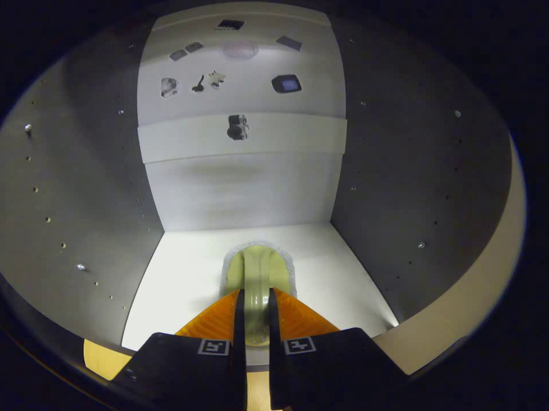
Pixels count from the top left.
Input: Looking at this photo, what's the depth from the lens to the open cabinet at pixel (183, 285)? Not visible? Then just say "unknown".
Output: Approx. 22.7 centimetres.
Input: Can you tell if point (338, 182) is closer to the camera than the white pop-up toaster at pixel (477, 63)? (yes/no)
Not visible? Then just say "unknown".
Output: unknown
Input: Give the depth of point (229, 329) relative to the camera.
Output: Approx. 7.9 centimetres.
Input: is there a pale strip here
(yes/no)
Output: Yes.
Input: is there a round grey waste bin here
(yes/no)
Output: No.
